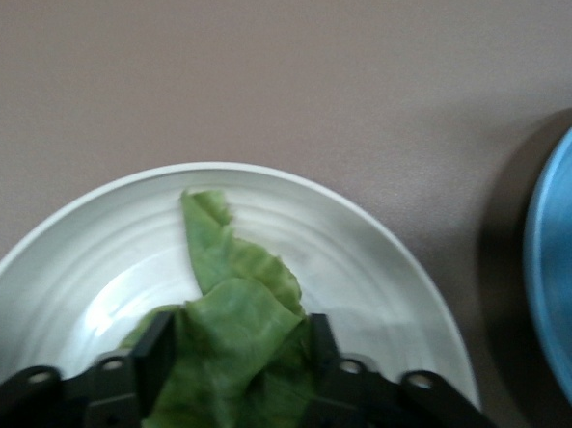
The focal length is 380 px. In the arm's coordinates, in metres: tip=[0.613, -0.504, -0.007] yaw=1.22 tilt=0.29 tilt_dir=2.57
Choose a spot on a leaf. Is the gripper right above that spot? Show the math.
Leaf: pixel (235, 303)
Going straight down, the gripper lands at: (242, 342)
Error right in the picture ≈ -0.003 m
Error up in the picture ≈ 0.019 m
Picture right, in the arm's axes = (cos(yaw), sin(yaw)) = (cos(1.22), sin(1.22)) = (0.344, 0.939)
Picture up, in the arm's axes = (-sin(yaw), cos(yaw)) = (-0.939, 0.344)
Move = error right * picture right + error up * picture up = -0.003 * (0.344, 0.939) + 0.019 * (-0.939, 0.344) = (-0.019, 0.004) m
Goal = tip + move = (0.613, -0.504) + (-0.019, 0.004) = (0.594, -0.500) m
Distance to move = sqrt((-0.019)^2 + 0.004^2) = 0.019 m
Lined up (within 0.02 m)? 0.019 < 0.02, so yes
